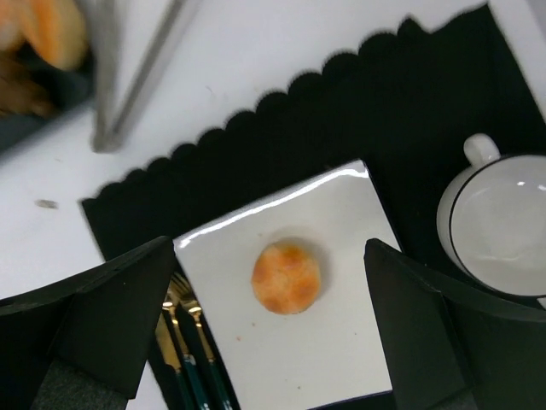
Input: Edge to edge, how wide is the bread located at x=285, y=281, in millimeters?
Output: 63 millimeters
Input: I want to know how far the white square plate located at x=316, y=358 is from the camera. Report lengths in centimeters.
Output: 33.3 centimeters
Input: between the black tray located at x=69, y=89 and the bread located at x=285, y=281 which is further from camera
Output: the black tray
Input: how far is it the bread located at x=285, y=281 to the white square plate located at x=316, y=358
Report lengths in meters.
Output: 0.098 meters
